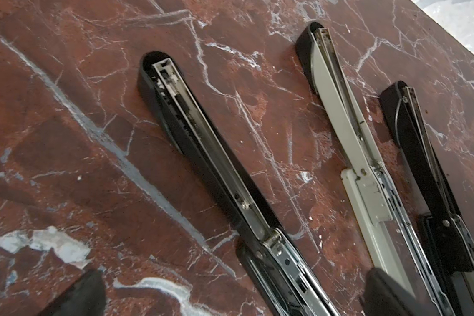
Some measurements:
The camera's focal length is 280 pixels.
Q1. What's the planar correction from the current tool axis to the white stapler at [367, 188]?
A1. Right 12 cm, down 7 cm

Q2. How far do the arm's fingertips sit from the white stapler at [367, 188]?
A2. Approx. 20 cm

